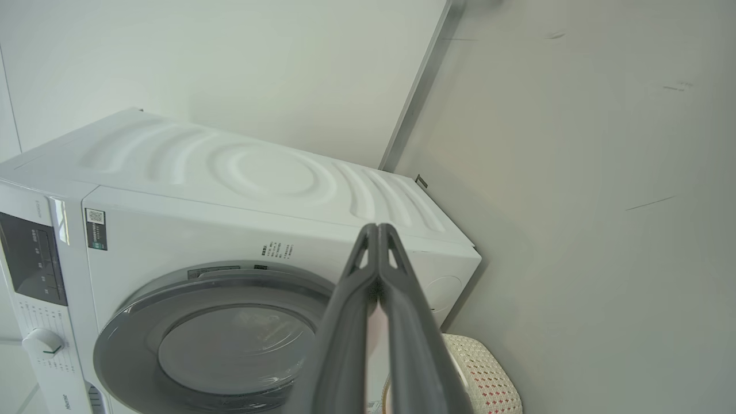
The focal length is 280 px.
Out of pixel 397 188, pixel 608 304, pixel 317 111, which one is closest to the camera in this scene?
pixel 608 304

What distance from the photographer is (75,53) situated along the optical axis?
0.66m

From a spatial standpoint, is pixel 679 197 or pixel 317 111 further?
pixel 317 111

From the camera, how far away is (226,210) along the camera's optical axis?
15.60 inches

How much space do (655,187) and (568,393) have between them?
0.32m

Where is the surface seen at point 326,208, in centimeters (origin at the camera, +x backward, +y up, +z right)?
(-49.7, -0.3, -7.0)

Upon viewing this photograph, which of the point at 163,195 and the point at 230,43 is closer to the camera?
the point at 163,195

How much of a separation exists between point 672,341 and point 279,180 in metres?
0.60

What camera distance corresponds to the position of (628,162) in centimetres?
39.6

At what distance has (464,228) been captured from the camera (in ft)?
2.17

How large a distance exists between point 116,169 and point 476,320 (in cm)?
68.9

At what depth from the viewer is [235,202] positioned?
0.41 m

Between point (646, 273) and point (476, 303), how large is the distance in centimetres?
30.4

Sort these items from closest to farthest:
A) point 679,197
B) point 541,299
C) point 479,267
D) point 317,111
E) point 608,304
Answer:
point 679,197 < point 608,304 < point 541,299 < point 479,267 < point 317,111

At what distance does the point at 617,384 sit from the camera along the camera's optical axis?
355 mm

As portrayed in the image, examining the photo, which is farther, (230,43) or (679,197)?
(230,43)

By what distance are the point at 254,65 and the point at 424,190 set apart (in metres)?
0.60

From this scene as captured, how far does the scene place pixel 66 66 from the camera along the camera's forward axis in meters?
0.67

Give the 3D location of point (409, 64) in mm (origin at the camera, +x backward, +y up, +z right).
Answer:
(-870, 439, 130)

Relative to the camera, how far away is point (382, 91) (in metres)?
0.90

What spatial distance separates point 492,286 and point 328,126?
66.9 centimetres

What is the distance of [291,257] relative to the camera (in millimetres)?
424

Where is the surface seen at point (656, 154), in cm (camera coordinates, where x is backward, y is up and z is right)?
(-36.9, 7.0, 39.3)
